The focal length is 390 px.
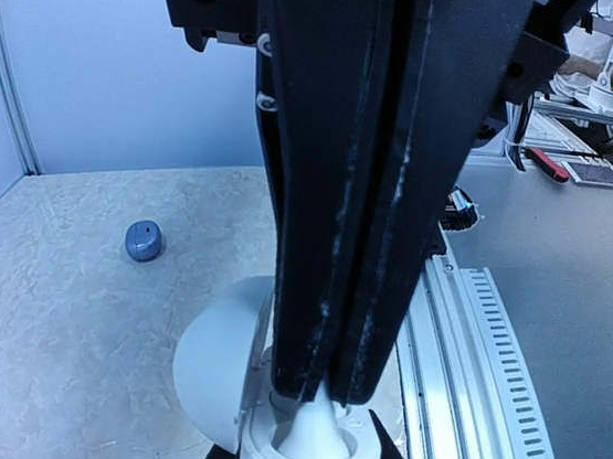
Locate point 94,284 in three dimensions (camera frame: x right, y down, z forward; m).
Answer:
(-0.258, 0.066, 0.424)

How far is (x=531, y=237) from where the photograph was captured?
48.2 cm

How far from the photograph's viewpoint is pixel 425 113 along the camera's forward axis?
0.158ft

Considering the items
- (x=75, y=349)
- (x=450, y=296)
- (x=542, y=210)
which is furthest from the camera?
(x=542, y=210)

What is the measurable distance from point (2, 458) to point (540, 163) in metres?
0.894

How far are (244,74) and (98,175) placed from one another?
0.328 meters

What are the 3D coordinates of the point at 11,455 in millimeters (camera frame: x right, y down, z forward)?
(-264, 203, 237)

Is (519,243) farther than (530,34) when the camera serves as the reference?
Yes

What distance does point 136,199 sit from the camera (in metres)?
0.579

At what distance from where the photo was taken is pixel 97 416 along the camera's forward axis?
285 millimetres

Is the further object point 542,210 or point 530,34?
point 542,210

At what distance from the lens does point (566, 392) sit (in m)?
0.291

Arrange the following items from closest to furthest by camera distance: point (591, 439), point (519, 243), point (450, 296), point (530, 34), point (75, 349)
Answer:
point (530, 34) < point (591, 439) < point (75, 349) < point (450, 296) < point (519, 243)

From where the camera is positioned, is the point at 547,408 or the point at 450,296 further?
the point at 450,296

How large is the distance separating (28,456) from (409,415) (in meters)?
0.338

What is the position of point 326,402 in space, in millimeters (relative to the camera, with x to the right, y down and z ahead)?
(4, 31, 65)

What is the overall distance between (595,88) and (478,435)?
1.205 m

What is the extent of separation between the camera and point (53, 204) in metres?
0.575

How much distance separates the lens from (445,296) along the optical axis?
403mm

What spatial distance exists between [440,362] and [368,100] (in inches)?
13.44

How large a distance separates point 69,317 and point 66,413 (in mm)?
128

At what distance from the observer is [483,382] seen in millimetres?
313

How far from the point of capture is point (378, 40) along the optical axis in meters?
0.045
